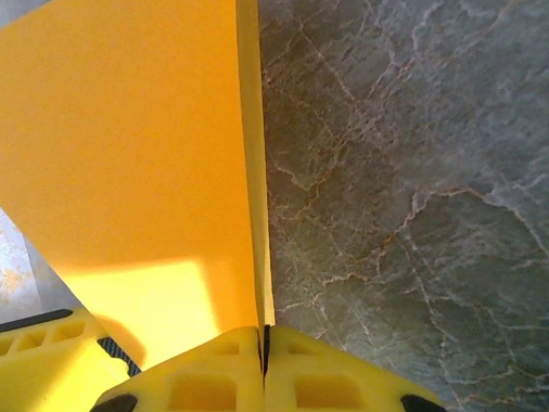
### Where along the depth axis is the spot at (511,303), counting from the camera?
7.5 cm.

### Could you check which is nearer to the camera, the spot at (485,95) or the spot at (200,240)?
The spot at (485,95).

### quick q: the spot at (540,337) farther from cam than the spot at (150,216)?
No.

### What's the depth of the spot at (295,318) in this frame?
12.5 cm.

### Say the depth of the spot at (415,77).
7.8 cm.

